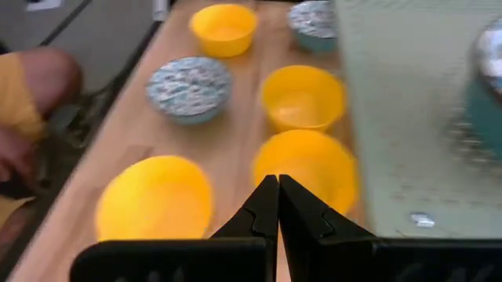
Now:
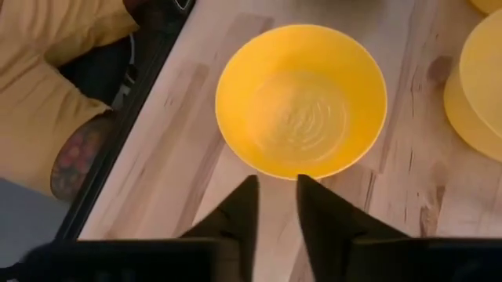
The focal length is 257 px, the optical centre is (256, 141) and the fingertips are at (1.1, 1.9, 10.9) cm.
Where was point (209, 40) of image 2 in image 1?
[103, 168]
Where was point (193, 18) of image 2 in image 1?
[90, 152]
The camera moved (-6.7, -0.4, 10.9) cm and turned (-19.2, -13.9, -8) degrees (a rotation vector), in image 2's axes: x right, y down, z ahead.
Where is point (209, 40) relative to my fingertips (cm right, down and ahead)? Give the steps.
Same point in image 1: (103, 168)
Lens distortion: small, but the parallax is too slight for a reliable depth
Depth ≈ 26.7 cm
Right of the camera = (x − centre x) × depth ÷ focal length = (209 − 256) × 26.7 ÷ 257 = -4.9 cm
Down from the camera = (y − centre y) × depth ÷ focal length = (40 − 141) × 26.7 ÷ 257 = -10.5 cm
Offset = (right, down, depth) − fingertips = (-4.9, -10.5, 26.7) − (1.1, 1.9, 10.9) = (-6.0, -12.4, 15.8) cm
Would closing now pinch that exact spot? no
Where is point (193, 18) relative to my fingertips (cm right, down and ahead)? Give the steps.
Same point in image 1: (90, 152)
Lens distortion: small
With the camera's turn undone = (90, 152) rotated by (19.2, 13.9, 8) degrees = (168, 49)
Parallax in y = 49 − 18 = 31 px
Pixels from centre = 49 − 141 = -92 px
Depth = (focal length × move down − pixels from centre × move ahead) ÷ parallax = (257 × (-0.4) − (-92) × 10.9) ÷ 31 = (-102.8 − (-1002.8)) ÷ 31 = 900 ÷ 31 = 29.0 cm
Right of the camera ≈ -7.2 cm
Down from the camera ≈ -14.1 cm
Offset = (right, down, depth) − fingertips = (-7.2, -14.1, 29.0) − (1.1, 1.9, 10.9) = (-8.3, -16.0, 18.1) cm
Would closing now pinch that exact spot? no
